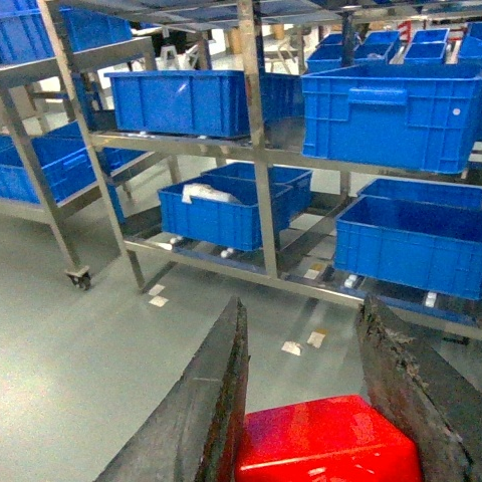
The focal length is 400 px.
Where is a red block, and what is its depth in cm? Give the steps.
Pixel: (327, 442)
Edges: (242, 438), (409, 438)
Span in pixels = 409 - 242 = 167 px
Real span ~ 3.1 cm
Depth = focal length * real span / span in pixels = 400 * 3.1 / 167 = 7.4 cm
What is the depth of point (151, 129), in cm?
127.8
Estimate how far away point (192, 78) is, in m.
1.119
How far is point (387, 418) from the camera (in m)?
0.084
